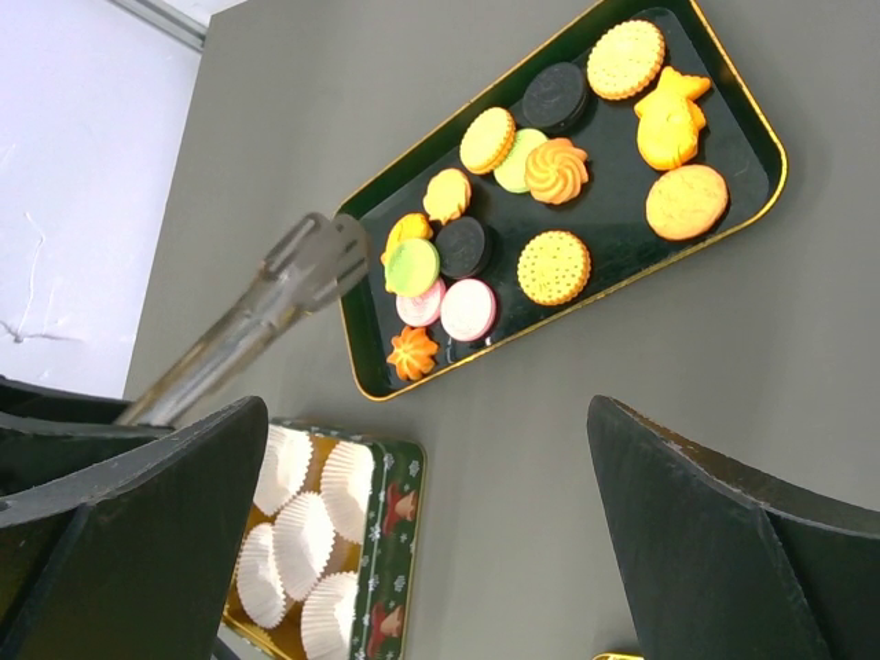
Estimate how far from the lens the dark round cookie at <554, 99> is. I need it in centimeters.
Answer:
35.8 centimeters
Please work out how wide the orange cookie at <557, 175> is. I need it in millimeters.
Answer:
38 millimeters
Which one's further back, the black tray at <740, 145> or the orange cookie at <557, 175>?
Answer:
the orange cookie
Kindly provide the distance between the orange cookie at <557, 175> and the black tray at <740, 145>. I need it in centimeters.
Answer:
10.3 centimeters
